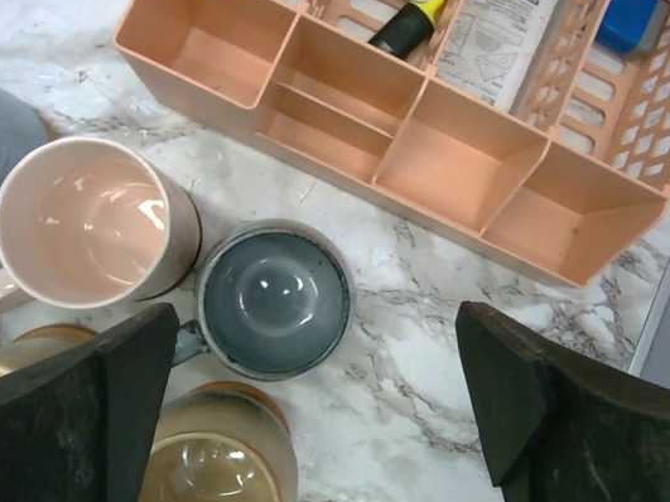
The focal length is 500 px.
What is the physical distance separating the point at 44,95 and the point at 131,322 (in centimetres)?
29.3

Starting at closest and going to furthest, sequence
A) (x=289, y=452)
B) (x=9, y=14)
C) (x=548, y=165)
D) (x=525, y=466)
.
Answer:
1. (x=525, y=466)
2. (x=289, y=452)
3. (x=548, y=165)
4. (x=9, y=14)

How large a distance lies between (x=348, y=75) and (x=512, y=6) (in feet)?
0.475

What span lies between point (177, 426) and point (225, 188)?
16.5 cm

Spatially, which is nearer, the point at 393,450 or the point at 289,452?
the point at 289,452

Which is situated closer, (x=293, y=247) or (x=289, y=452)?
(x=289, y=452)

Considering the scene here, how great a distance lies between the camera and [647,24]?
0.369 m

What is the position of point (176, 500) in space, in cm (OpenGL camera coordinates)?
(-9.2, -14.4, -28.7)

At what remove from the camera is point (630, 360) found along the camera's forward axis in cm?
37.9

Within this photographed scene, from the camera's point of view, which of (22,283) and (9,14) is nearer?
(22,283)

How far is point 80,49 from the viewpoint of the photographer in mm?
345

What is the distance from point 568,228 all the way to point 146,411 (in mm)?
342

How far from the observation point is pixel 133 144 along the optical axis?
347mm

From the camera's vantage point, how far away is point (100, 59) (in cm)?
34.6

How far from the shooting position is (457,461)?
0.361m

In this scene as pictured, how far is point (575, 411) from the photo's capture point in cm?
7.9

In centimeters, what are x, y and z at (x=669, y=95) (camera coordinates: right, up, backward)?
(23.0, 10.7, -33.5)

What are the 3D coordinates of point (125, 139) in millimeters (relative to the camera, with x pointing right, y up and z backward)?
(-146, 78, -346)

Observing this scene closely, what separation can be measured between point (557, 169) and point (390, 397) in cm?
19.4

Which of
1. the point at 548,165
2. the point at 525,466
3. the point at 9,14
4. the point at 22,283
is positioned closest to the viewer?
the point at 525,466

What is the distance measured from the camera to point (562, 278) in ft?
1.087

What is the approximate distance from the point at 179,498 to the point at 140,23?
0.275m

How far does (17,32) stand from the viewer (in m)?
0.341
